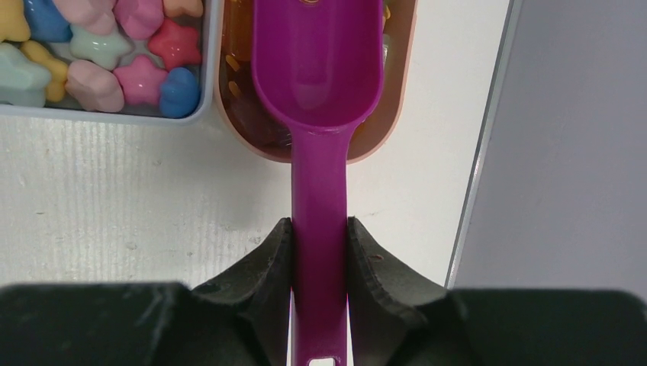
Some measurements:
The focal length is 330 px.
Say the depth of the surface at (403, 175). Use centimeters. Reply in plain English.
The surface at (403, 175) is at a depth of 25.3 cm.
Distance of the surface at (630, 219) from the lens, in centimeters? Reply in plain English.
From the viewpoint of this photo, the surface at (630, 219) is 24.7 cm away.
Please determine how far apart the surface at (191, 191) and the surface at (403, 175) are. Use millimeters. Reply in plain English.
Between the surface at (191, 191) and the surface at (403, 175), the distance is 153 mm.
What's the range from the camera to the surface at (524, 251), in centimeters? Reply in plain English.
The surface at (524, 251) lies at roughly 31.1 cm from the camera.
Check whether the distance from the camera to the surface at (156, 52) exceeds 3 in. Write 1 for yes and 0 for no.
1
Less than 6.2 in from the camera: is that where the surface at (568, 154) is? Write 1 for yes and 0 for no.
0
